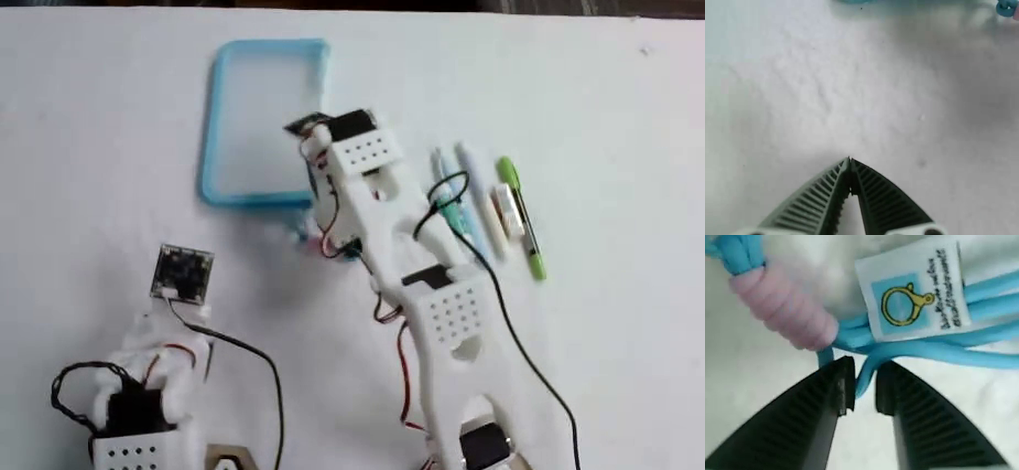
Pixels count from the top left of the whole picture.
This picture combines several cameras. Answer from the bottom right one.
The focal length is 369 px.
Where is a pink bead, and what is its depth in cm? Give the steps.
Pixel: (782, 314)
Edge pixels: (746, 274), (830, 344)
Size in pixels = sqrt((830 - 746)^2 + (344 - 274)^2) = 109 px
Physical size: about 4.2 cm
Distance from the camera = focal length * physical size / size in pixels = 369 * 4.2 / 109 = 14.2 cm
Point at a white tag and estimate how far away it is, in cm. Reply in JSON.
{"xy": [913, 291], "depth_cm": 14.0}
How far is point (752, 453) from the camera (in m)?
0.089
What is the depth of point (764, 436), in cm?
9.5
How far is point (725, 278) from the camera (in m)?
0.149
